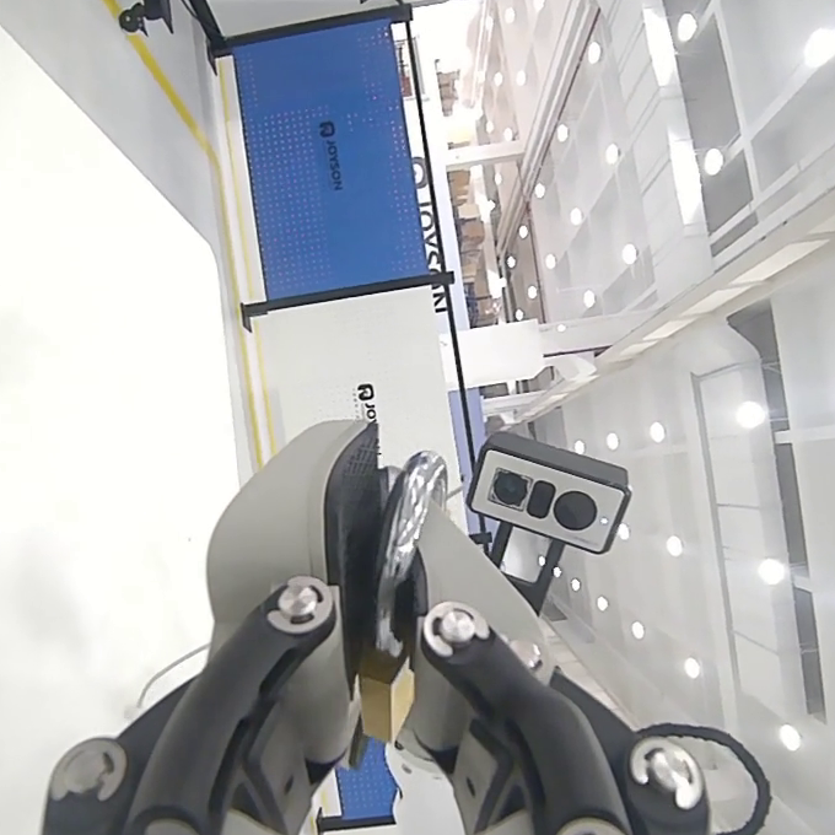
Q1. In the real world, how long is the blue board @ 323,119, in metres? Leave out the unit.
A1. 1.29

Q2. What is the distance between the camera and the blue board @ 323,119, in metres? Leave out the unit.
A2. 2.91

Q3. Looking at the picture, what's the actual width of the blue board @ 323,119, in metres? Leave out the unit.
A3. 0.82

